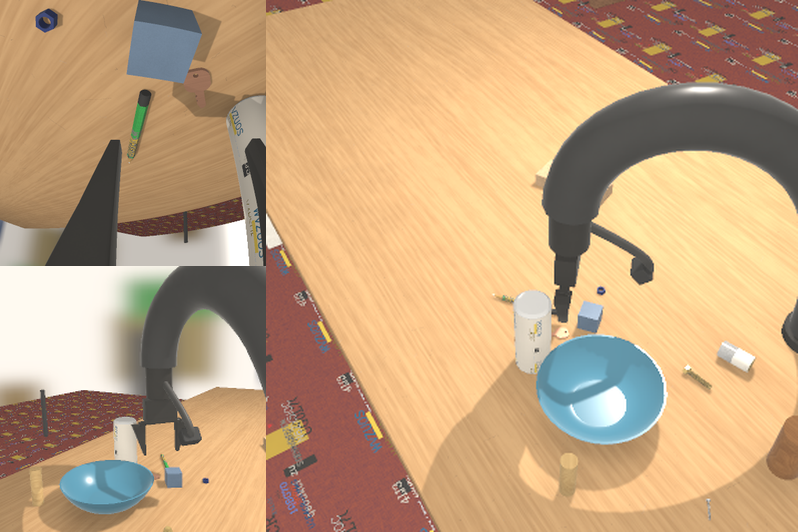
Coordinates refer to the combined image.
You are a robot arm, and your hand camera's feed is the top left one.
Query: Could you estimate how far the pencil is from the fingertips of the gripper (centimeters)?
Result: 8 cm
Query: I'm aiming for the key: left or right from here?
Result: right
Query: Align with the block at (163,42): left or right?
Result: left
Query: left or right for the nut
Result: left
Query: Along the tool's pointing axis, how far past the tip is the block at (163,42) (centimeters)?
Result: 3 cm
Query: Report the distance the key lies ahead of the fingertips along the gripper's heading. (Unit: centimeters)
Result: 6 cm
